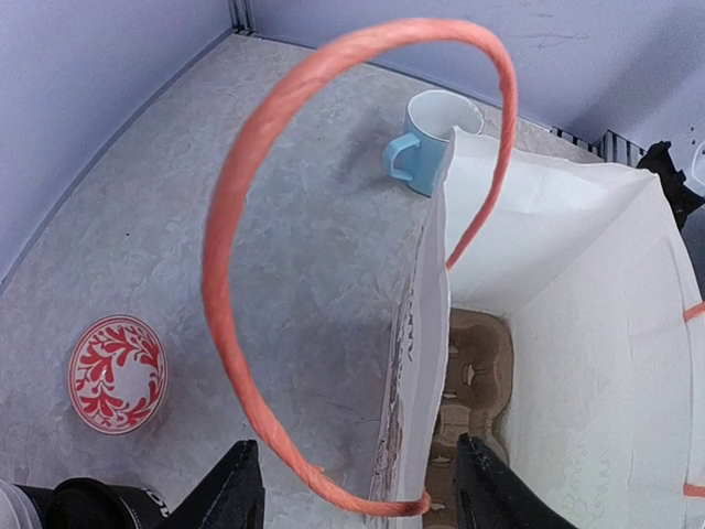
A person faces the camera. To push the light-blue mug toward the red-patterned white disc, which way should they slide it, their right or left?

Right.

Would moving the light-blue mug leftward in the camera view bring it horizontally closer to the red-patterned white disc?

Yes.

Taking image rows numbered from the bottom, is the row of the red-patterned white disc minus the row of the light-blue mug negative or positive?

Negative.

